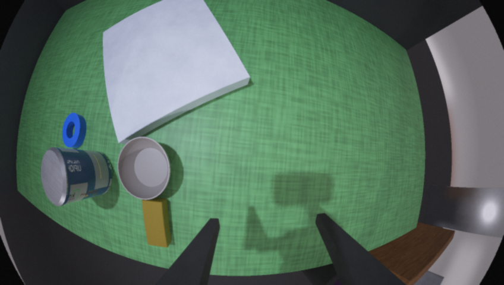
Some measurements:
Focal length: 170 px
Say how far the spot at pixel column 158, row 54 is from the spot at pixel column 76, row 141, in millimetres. Around 213 mm
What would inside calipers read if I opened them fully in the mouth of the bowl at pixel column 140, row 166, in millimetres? Around 80 mm
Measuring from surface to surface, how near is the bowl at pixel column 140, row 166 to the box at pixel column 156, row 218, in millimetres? Around 7 mm
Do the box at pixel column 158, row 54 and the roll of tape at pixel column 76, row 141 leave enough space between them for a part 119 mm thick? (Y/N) N
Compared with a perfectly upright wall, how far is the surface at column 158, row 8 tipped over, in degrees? Around 90 degrees
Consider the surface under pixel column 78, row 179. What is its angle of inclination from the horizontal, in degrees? Around 90 degrees
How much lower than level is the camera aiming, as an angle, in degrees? Around 79 degrees
